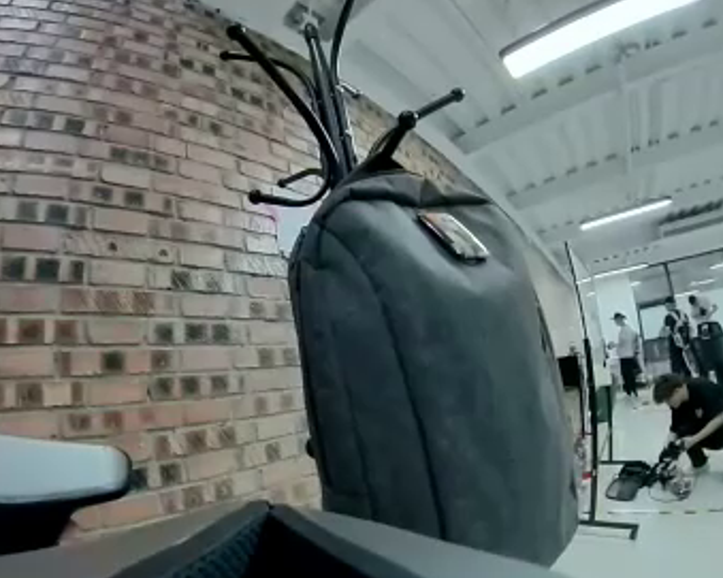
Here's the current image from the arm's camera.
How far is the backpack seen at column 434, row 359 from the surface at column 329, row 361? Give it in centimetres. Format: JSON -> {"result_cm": 7.5}
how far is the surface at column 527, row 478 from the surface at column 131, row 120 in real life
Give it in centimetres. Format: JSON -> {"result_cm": 98.0}
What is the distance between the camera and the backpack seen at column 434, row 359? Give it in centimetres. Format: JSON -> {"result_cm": 22.7}
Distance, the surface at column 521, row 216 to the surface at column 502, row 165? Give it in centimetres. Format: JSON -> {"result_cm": 86.6}
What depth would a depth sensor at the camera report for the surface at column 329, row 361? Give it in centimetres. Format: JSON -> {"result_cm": 23.1}
